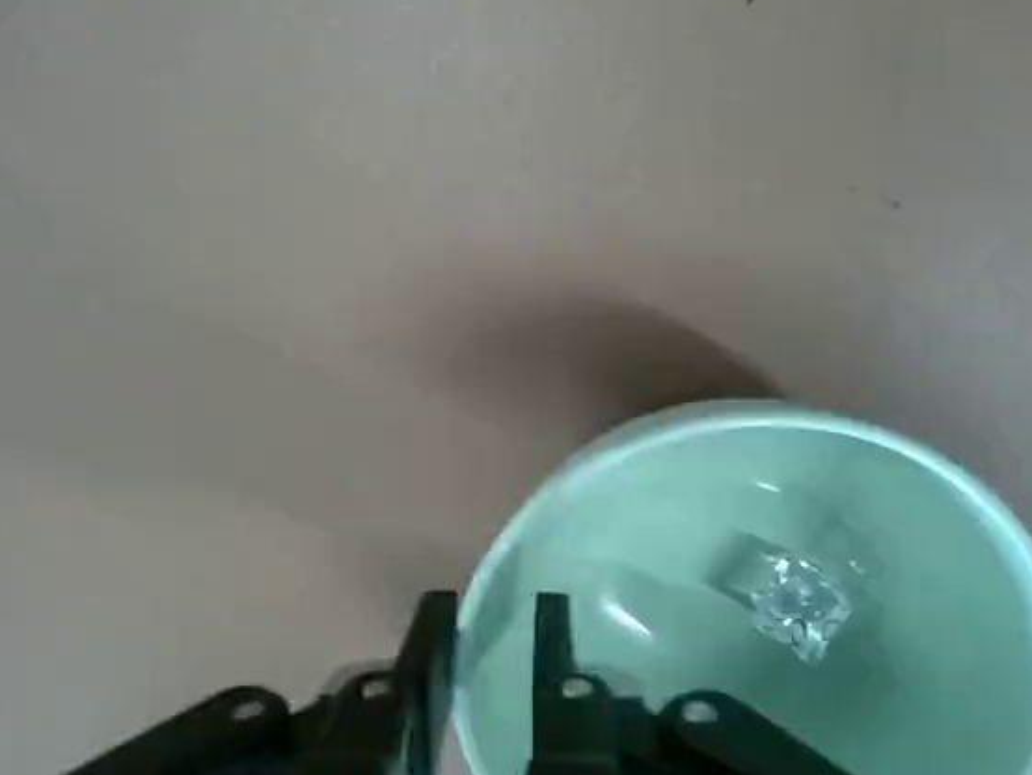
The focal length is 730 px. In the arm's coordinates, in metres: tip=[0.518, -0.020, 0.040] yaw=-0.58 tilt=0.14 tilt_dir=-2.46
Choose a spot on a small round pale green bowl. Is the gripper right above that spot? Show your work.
Small round pale green bowl: at (936, 695)
Where the gripper would land: (498, 627)
Offset right in the image ≈ 0.100 m
Offset up in the image ≈ -0.021 m
Image right, in the arm's axes = (cos(yaw), sin(yaw)) = (cos(-0.58), sin(-0.58)) = (0.836, -0.548)
Image up, in the arm's axes = (-sin(yaw), cos(yaw)) = (0.548, 0.836)
Move = offset right × image right + offset up × image up = 0.100 × (0.836, -0.548) + (-0.021) × (0.548, 0.836) = (0.072, -0.072) m
Target = tip + move = (0.518, -0.020) + (0.072, -0.072) = (0.590, -0.092) m
Distance to move = √(0.072² + (-0.072)²) = 0.102 m
Lined up (within 0.02 m)? 0.102 ≥ 0.02, so no
